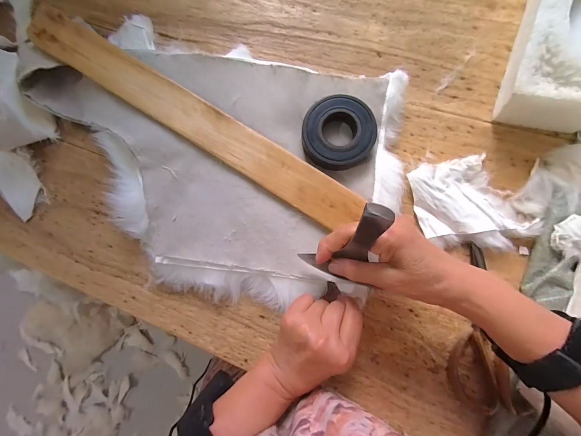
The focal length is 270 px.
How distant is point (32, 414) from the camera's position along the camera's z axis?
1.261m

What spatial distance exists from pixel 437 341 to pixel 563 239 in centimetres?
18.9

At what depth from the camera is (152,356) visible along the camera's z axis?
1.234m

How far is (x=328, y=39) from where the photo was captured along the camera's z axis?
36.5cm

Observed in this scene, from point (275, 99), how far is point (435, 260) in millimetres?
258

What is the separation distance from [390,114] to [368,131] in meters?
0.048

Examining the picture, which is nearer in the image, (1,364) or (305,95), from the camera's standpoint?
(305,95)

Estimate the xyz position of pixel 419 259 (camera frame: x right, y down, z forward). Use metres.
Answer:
(0.110, 0.035, 0.232)

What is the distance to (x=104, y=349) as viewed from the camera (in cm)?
120.0

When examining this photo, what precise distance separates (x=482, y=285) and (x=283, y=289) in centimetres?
19.5

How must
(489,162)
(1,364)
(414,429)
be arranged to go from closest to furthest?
(414,429) → (489,162) → (1,364)

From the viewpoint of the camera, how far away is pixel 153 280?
327mm

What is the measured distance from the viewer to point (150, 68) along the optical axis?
1.084 ft

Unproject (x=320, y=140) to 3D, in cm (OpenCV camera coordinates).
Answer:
(3.5, -9.3, 32.0)

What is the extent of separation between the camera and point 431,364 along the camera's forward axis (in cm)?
32.6

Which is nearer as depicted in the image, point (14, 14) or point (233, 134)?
point (233, 134)

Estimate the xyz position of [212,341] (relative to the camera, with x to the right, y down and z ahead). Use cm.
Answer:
(-9.8, 15.3, 32.9)

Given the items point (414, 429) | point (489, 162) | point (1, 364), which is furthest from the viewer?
point (1, 364)

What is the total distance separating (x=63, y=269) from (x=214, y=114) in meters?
0.280

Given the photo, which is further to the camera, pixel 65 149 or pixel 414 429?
pixel 65 149

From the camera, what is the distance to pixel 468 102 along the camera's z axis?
35.8cm

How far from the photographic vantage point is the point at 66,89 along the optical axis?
350mm

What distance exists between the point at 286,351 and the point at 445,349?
202 millimetres
